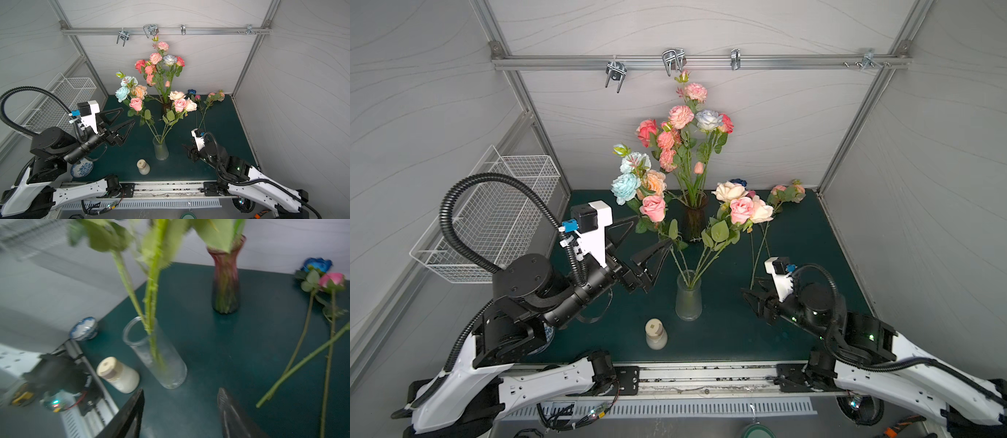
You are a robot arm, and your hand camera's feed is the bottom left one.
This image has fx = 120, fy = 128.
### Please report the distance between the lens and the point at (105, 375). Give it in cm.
28.5 cm

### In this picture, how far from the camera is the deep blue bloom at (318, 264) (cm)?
40.6 cm

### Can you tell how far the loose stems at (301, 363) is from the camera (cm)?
29.4 cm

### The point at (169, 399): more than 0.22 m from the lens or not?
yes

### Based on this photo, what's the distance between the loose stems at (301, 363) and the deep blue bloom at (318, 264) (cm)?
34.2 cm

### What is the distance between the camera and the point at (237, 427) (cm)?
6.5 cm

